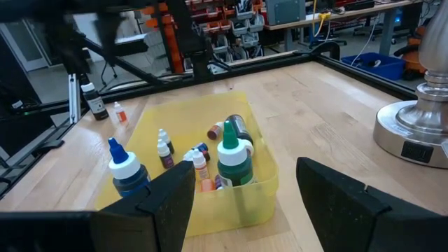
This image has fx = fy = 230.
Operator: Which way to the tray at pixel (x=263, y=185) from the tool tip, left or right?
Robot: Right
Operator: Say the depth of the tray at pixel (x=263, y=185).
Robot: Approximately 20.2 centimeters
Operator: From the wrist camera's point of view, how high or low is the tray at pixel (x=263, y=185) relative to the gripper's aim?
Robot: Down: 6.4 centimeters
